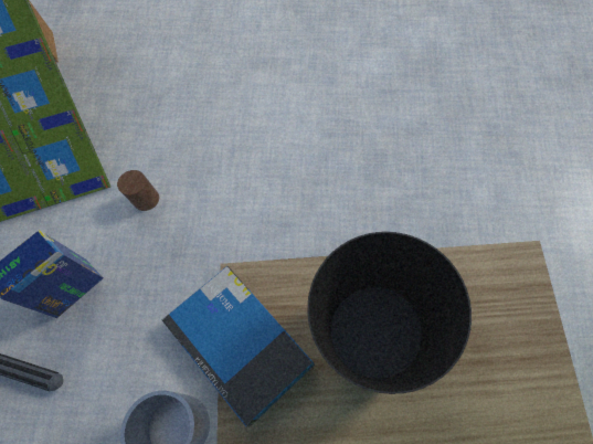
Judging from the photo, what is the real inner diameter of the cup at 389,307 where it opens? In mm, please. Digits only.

93

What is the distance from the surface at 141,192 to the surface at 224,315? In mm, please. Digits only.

121

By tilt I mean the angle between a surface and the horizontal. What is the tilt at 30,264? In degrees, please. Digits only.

1

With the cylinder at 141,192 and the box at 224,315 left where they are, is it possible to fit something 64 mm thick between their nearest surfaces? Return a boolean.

true

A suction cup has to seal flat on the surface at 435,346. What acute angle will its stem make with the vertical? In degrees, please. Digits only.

81

